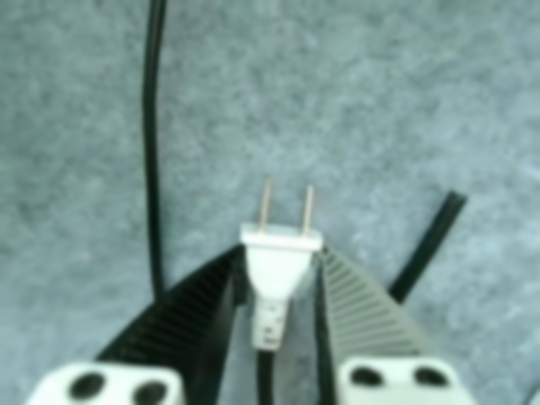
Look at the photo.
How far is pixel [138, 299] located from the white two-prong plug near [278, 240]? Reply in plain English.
2.1 in or so.
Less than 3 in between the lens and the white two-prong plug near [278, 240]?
no
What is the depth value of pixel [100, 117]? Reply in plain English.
Pixel [100, 117] sits about 4.4 in away.
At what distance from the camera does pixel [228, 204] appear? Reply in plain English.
Pixel [228, 204] sits about 4.6 in away.
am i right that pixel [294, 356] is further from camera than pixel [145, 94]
yes
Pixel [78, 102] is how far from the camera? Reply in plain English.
Around 4.3 in.
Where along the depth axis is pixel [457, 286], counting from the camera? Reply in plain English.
It's about 4.8 in away.
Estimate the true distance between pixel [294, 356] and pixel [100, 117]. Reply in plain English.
About 4.0 in apart.
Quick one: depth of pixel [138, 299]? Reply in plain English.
Pixel [138, 299] sits about 5.1 in away.
